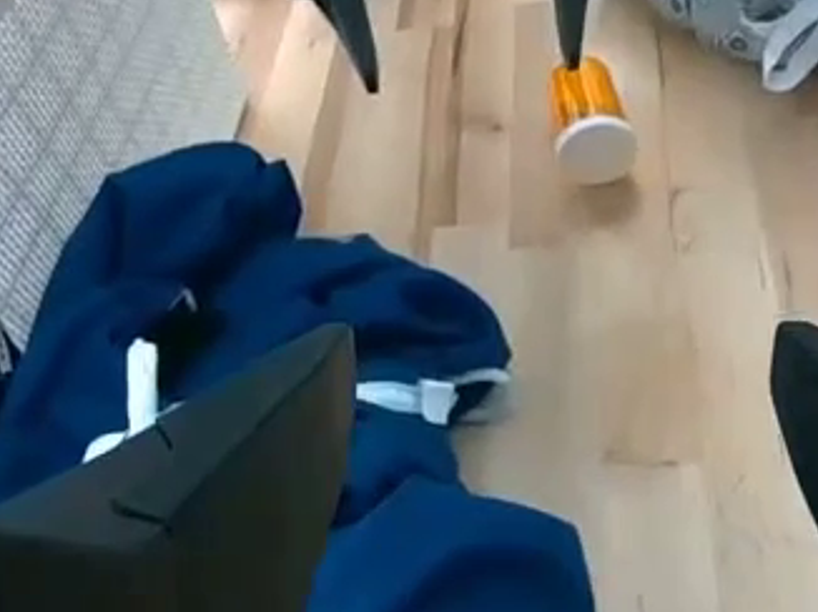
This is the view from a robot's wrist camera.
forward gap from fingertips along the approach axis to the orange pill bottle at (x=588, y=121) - 33.4 cm
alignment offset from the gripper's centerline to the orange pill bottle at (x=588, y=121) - right 4.0 cm, down 5.0 cm
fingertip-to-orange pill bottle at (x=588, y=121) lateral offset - right 4.0 cm
